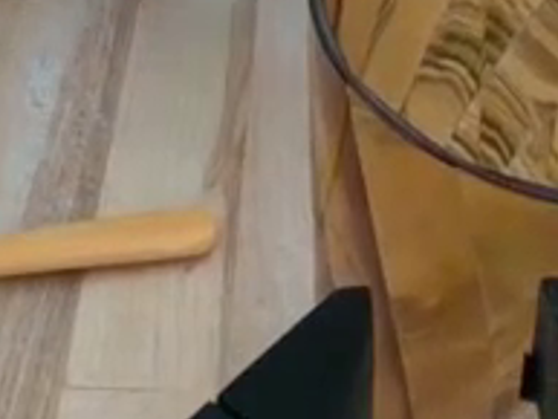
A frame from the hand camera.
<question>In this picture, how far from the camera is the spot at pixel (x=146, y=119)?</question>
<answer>34.3 centimetres</answer>
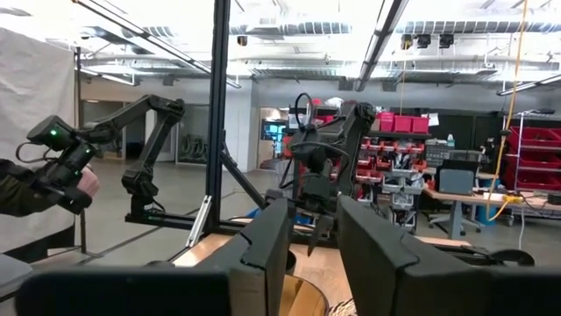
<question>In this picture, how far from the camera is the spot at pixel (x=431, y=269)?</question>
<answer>5.6 centimetres</answer>
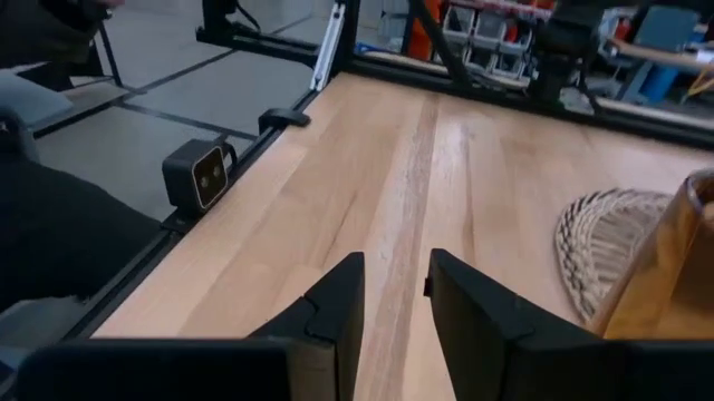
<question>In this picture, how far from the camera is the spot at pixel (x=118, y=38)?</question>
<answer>281.8 centimetres</answer>
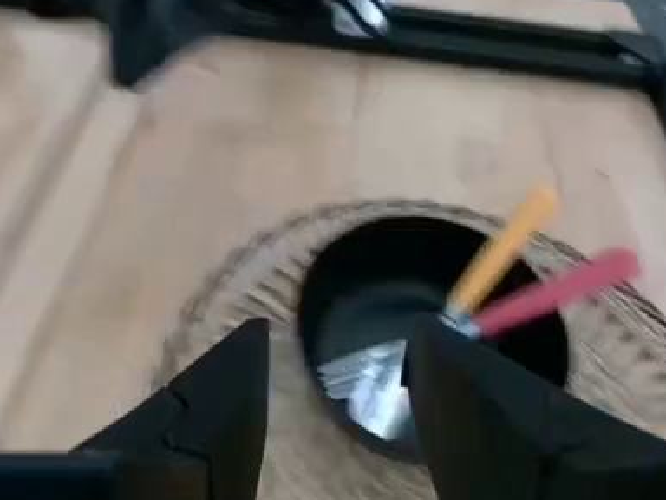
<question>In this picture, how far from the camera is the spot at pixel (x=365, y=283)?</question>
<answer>39.5 centimetres</answer>
